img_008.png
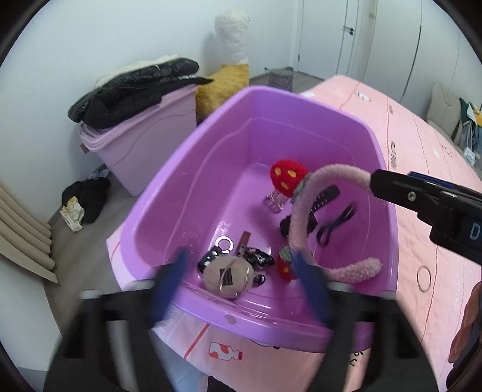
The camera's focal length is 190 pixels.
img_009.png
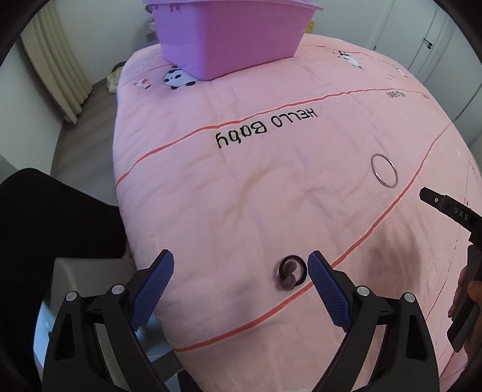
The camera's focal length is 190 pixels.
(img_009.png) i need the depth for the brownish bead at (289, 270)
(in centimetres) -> 17.3
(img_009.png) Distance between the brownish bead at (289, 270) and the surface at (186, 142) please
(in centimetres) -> 20.2
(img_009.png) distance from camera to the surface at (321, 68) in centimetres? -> 35.8
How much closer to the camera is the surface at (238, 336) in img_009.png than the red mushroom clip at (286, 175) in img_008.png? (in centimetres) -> 11.7
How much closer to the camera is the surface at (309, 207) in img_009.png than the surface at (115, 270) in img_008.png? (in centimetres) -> 8.9
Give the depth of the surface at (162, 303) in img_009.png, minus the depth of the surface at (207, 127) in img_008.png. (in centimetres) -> -4.8
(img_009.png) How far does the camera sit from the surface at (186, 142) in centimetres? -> 23.2
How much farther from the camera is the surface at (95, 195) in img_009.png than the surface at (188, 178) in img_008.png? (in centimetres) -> 47.9
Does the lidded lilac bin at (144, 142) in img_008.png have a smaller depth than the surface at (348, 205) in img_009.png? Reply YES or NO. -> NO
